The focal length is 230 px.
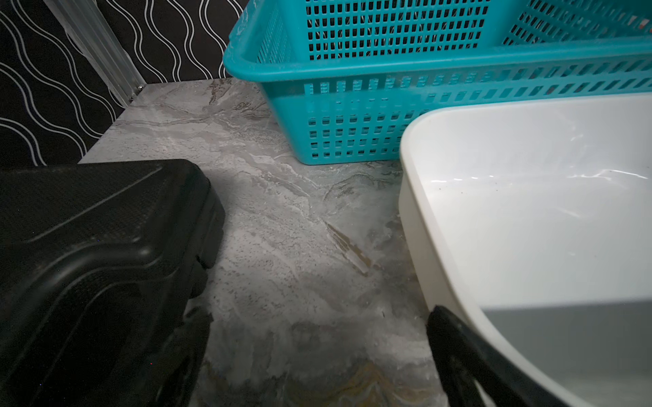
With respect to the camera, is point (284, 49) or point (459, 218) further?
point (284, 49)

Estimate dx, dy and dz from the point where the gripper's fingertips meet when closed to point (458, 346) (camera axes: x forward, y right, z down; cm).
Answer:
(-1.9, 4.6, -0.2)

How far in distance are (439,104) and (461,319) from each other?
13.2cm

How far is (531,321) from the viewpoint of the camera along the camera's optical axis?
0.137 metres

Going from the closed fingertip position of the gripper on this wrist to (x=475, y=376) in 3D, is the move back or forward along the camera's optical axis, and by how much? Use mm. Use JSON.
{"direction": "back", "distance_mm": 27}

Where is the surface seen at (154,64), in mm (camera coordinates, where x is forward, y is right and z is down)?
(385, -283, -203)

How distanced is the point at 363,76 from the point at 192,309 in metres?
0.181

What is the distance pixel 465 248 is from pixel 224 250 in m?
0.181

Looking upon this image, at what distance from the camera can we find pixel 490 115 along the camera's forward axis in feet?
0.528

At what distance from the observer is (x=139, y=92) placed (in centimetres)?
36.7

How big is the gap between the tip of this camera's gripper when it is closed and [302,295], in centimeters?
6.2

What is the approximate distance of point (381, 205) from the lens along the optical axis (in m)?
0.195

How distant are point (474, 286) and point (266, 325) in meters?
0.138

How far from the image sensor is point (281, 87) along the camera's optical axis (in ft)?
0.486

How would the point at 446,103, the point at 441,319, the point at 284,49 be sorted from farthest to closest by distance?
the point at 284,49, the point at 446,103, the point at 441,319

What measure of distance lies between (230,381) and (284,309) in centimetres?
4.4

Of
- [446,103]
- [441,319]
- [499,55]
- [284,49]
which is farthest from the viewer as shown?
[284,49]

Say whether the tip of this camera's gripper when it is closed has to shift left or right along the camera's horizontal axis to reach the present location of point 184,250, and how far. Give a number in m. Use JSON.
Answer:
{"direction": "left", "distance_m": 0.075}

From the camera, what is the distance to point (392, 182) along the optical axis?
21.0cm

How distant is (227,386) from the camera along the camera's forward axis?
0.127 meters

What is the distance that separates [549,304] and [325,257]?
0.143 meters

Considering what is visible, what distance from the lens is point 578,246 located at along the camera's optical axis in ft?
0.531

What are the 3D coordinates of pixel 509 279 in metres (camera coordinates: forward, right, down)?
(0.152, 0.125, 0.054)

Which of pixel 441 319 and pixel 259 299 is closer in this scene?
pixel 441 319

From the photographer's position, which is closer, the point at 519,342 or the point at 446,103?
the point at 519,342

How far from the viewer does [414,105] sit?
16.4cm

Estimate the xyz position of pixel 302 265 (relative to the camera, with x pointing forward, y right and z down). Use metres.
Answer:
(0.168, -0.014, 0.050)
